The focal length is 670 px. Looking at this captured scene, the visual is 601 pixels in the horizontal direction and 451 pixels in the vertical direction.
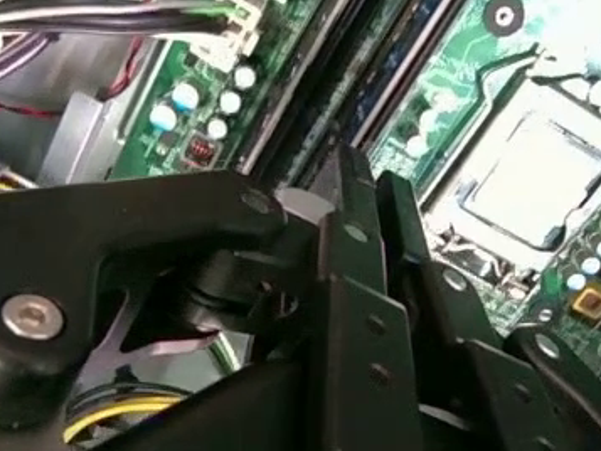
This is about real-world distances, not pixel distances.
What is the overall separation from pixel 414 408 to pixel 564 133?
0.147m

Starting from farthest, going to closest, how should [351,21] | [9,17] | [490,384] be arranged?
1. [351,21]
2. [9,17]
3. [490,384]

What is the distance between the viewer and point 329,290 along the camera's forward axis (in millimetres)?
99

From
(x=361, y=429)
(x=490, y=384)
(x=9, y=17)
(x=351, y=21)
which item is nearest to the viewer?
(x=361, y=429)

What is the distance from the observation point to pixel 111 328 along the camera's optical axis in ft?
0.324

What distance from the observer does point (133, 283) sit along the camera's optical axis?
0.098 m

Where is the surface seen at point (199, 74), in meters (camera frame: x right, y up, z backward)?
(-0.030, 0.045, -0.201)

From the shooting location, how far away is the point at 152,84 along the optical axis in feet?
0.672

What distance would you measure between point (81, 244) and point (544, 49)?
0.519 feet

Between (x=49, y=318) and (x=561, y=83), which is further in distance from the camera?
(x=561, y=83)

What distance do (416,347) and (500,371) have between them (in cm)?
2.0

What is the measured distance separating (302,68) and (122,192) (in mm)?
98

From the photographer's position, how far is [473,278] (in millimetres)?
228

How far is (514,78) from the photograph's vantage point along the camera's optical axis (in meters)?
0.200

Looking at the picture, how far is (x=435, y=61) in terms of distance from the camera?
20.0 cm

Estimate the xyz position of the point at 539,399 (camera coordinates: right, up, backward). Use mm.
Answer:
(35, -25, -96)

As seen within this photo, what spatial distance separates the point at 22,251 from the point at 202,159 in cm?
13.1

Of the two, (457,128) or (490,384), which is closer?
(490,384)

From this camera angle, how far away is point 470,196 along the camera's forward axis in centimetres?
21.2

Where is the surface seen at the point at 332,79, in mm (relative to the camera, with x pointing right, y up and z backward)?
(10, 43, -198)

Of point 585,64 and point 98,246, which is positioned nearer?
point 98,246

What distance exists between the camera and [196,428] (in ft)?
0.240

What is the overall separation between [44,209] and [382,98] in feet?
0.423
